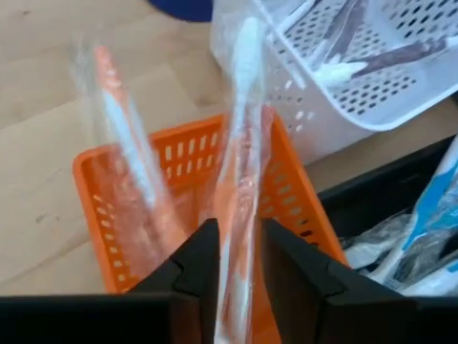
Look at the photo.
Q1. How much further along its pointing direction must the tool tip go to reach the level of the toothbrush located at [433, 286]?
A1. 2.1 in

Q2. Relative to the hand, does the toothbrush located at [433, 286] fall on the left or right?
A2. right

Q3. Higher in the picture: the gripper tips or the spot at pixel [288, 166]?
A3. the spot at pixel [288, 166]

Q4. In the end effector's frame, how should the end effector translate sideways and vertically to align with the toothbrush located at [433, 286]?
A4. right 4.9 in, down 2.7 in

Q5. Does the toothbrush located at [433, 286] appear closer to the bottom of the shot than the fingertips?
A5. yes

